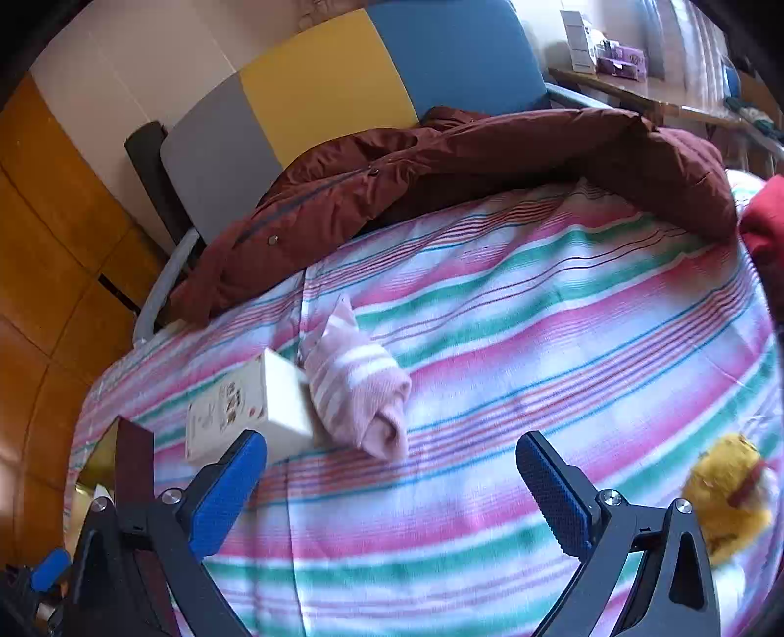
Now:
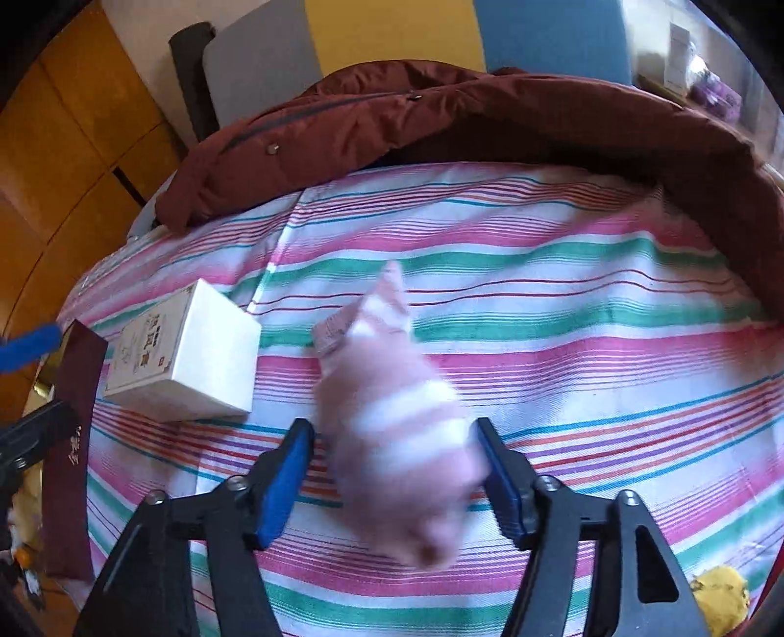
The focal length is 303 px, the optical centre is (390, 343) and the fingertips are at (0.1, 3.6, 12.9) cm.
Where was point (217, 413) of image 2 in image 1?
[295, 450]
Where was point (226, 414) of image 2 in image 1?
[302, 448]
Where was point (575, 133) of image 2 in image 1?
[503, 166]
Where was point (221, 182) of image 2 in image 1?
[235, 275]
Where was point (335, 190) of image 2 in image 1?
[333, 264]
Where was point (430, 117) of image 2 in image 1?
[392, 187]
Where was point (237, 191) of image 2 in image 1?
[250, 280]
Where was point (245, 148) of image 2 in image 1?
[252, 243]
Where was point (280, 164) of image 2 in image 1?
[282, 251]
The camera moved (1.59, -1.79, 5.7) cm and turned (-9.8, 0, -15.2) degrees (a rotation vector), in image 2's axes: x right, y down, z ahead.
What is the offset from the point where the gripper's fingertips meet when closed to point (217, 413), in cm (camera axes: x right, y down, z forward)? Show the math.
Match in image 1: (295, 450)
Lens distortion: too large to triangulate
Depth ≈ 13.5 cm
Right of the camera ≈ -9.0 cm
Down from the camera ≈ 3.6 cm
Offset = (right, down, depth) − fingertips = (-9.0, 3.6, 13.5) − (0.1, 3.6, 12.9) = (-9.1, 0.0, 0.6) cm
Would closing now pinch that exact spot? no
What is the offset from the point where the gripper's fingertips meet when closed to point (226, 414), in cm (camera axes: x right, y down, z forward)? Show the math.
Match in image 1: (302, 448)
Lens distortion: too large to triangulate
Depth ≈ 13.7 cm
Right of the camera ≈ -8.5 cm
Down from the camera ≈ 3.7 cm
Offset = (right, down, depth) − fingertips = (-8.5, 3.7, 13.7) − (0.1, 3.6, 12.9) = (-8.6, 0.1, 0.8) cm
Would closing now pinch that exact spot? no
